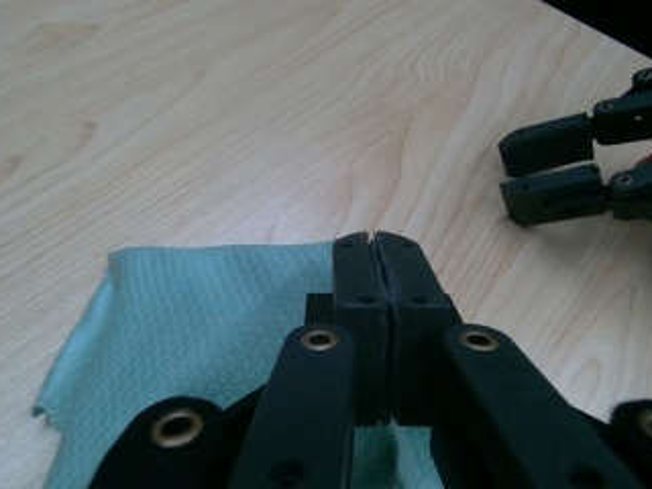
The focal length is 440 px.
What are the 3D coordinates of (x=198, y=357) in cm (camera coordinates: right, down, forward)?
(-3.7, 3.3, 12.7)

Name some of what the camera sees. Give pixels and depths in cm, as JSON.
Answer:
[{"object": "cloth", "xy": [192, 327], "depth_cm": 13.6}]

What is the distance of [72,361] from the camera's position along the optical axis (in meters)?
0.14

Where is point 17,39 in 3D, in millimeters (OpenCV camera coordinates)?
(-154, -102, 218)

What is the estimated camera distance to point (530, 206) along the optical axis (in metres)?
0.19

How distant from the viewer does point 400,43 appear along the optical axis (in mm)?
279

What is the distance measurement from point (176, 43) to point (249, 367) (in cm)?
19.2

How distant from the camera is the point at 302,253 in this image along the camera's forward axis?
169mm

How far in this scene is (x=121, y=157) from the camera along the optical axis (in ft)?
0.62

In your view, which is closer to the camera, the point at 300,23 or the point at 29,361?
the point at 29,361

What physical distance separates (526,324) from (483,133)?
114 millimetres

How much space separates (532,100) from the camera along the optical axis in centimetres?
26.8

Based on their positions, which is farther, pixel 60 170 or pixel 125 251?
pixel 60 170

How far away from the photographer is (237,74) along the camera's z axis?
233mm

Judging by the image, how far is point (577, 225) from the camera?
21.5 cm

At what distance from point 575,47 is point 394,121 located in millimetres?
187

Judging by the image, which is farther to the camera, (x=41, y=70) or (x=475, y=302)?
(x=41, y=70)

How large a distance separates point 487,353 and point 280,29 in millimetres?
250
